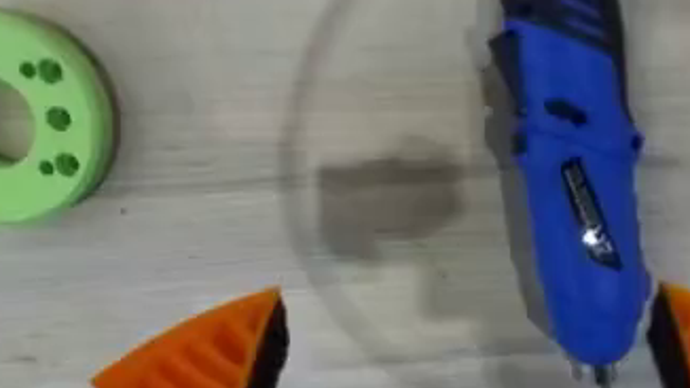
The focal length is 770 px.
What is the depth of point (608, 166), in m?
0.318
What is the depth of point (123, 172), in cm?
34.9
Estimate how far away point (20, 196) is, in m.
0.329
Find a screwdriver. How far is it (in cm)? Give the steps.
Location: (566, 136)
Edges: (515, 157), (640, 135)
Apparent span = √((640 − 515)² + (157 − 135)²) = 127 px
Real span ≈ 5.3 cm
Depth = focal length × real span ÷ apparent span = 770 × 5.3 ÷ 127 = 32.1 cm
